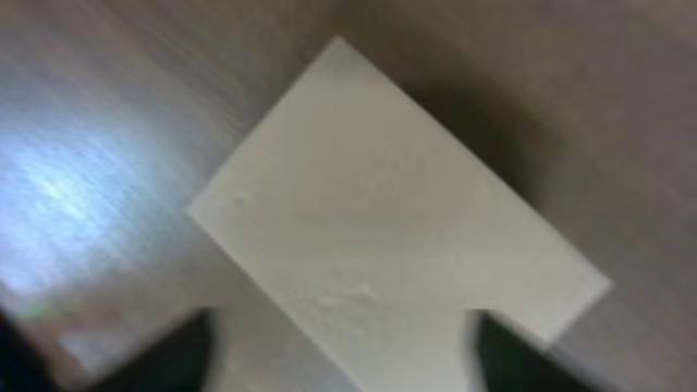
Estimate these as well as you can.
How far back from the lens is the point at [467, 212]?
The point at [467, 212] has a depth from the camera of 187 mm.
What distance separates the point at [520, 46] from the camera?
From where the picture was taken, the point at [520, 46] is about 278 mm away.
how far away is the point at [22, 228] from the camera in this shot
In this image, the depth of the point at [22, 228] is roughly 349 mm.
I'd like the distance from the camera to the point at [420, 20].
From the lens, the point at [420, 20] is about 289 mm away.
